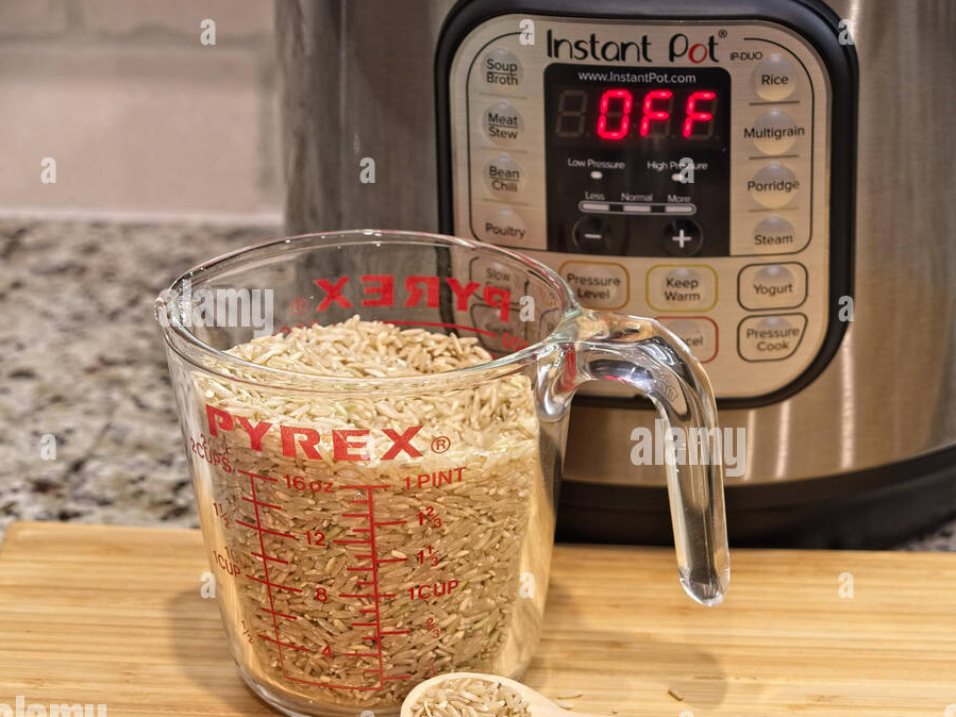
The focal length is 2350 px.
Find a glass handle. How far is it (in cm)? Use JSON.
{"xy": [675, 409], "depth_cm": 58.9}
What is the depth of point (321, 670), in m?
0.593
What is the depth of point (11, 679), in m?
0.615
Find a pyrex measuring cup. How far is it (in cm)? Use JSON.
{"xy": [402, 454], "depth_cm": 56.9}
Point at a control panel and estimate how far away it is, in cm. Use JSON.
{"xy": [658, 177], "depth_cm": 60.8}
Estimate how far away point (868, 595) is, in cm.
66.1
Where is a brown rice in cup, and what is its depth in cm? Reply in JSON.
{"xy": [375, 519], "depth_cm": 57.1}
